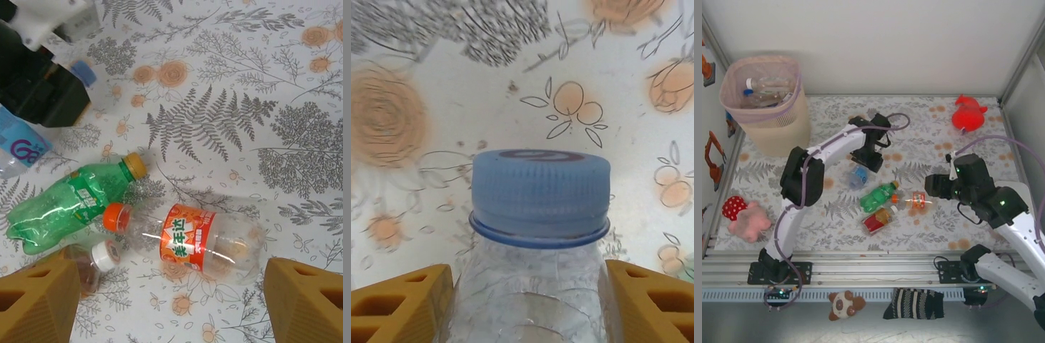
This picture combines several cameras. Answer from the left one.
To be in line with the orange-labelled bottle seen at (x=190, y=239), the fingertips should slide 18 millimetres to the right.
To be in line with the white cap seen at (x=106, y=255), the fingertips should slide 65 millimetres to the left.
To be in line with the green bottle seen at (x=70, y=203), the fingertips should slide 105 millimetres to the left.
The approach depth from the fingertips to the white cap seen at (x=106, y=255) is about 147 millimetres.
